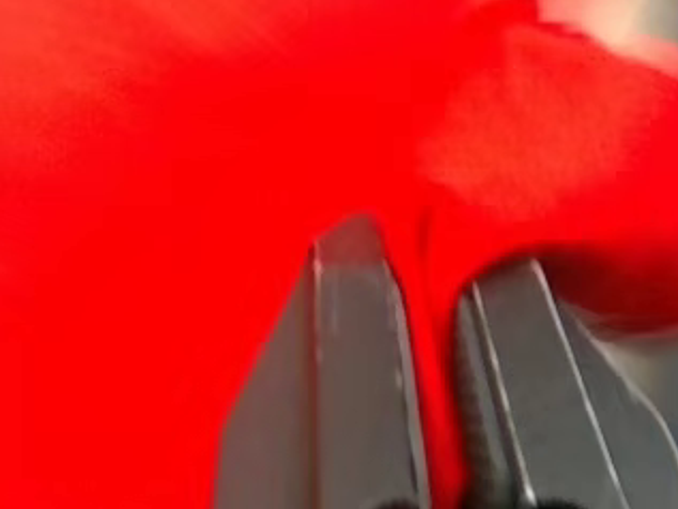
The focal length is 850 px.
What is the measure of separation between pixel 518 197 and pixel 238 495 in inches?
1.43

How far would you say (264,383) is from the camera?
0.070m

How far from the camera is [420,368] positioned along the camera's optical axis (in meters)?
0.072

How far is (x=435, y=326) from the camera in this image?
0.243ft

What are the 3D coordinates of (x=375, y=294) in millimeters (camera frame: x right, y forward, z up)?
(3, 73, -3)

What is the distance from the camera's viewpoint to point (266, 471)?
0.211ft

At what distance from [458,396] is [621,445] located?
0.042ft

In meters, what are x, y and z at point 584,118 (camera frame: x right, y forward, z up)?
(0.025, 0.085, 0.014)

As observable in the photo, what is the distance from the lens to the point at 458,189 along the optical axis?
81 millimetres

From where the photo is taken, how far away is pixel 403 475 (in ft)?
0.207

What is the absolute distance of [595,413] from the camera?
0.066m

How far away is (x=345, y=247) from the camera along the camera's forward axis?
78 millimetres

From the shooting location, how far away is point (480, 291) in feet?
0.236

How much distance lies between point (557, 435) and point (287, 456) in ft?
0.066

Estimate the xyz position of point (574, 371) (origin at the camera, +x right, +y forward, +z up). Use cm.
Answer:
(1.8, 6.8, -0.9)
